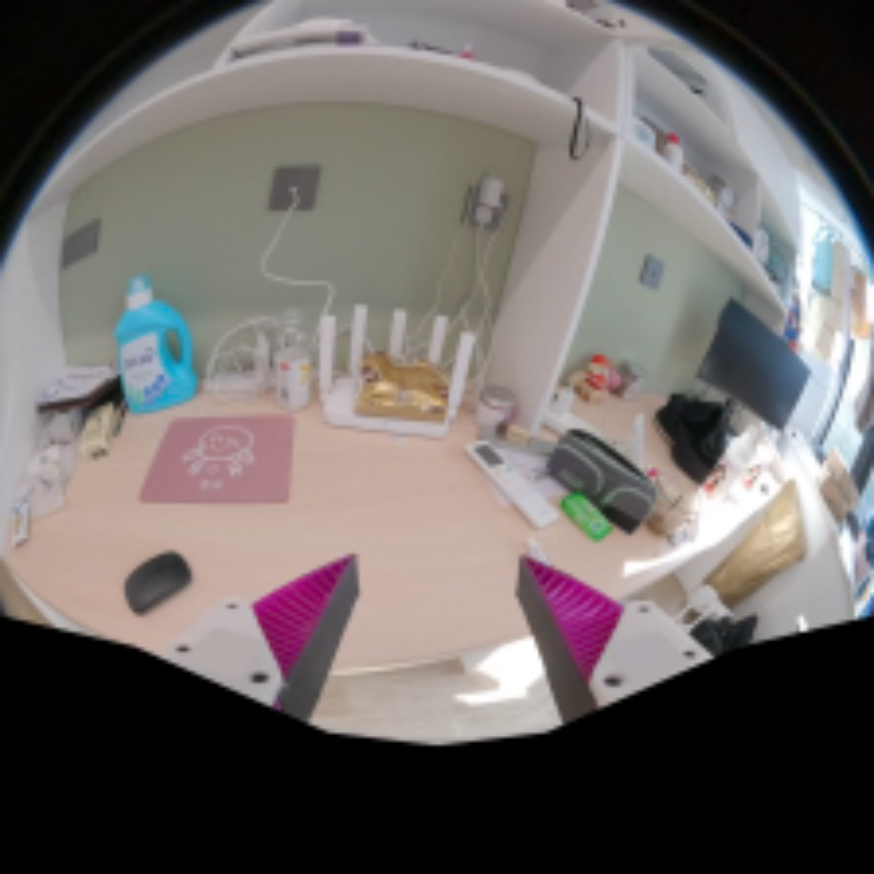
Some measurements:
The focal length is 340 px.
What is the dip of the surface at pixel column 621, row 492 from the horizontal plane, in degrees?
83 degrees

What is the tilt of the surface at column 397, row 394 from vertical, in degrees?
38 degrees

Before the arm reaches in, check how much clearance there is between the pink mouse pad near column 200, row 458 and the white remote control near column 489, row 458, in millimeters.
288mm

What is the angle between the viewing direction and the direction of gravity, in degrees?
54 degrees

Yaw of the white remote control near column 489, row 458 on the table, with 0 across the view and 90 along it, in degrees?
56 degrees

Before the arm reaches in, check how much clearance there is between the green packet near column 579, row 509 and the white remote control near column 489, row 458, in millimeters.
30mm

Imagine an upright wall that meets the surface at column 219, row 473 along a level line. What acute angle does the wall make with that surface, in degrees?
90 degrees

